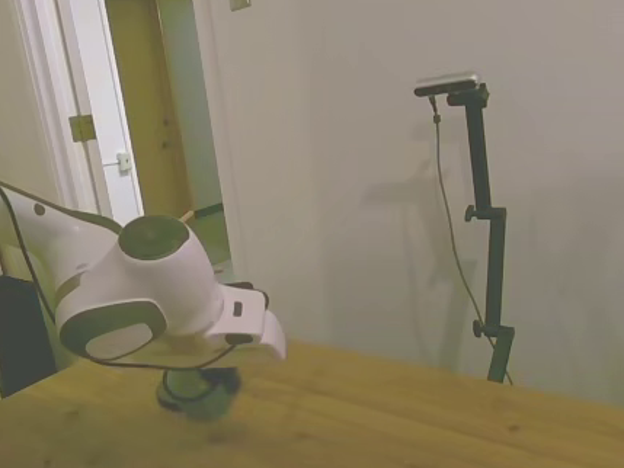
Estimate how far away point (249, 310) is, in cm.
68.5
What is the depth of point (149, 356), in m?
0.741
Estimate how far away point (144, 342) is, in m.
0.610
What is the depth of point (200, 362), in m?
0.746
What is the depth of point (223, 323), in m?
0.669
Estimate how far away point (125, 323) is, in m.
0.582
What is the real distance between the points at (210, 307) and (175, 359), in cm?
13.7
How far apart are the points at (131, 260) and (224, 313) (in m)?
0.148
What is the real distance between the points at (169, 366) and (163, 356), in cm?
2.5
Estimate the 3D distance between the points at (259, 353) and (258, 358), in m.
0.011
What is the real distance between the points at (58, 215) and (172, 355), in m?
0.230
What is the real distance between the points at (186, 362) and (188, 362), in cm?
0.2
